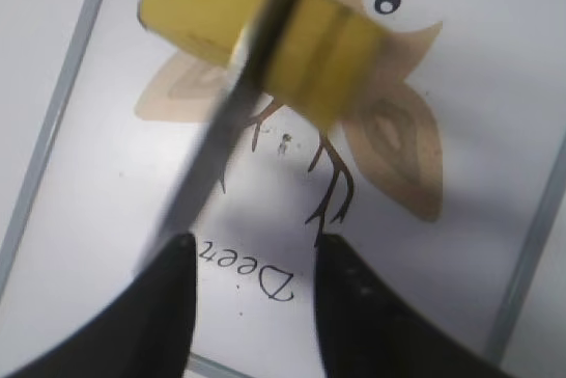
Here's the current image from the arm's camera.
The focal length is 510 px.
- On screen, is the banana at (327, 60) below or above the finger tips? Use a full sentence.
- In the picture, the banana at (327, 60) is above the finger tips.
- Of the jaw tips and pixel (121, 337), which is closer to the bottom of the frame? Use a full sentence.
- Pixel (121, 337) is closer to the bottom edge than the jaw tips.
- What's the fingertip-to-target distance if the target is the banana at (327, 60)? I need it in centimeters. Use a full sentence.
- From the end effector fingertips to the banana at (327, 60) it is 9.8cm.
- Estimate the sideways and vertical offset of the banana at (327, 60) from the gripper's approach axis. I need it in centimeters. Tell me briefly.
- Go 2.8cm to the right and 3.0cm up.
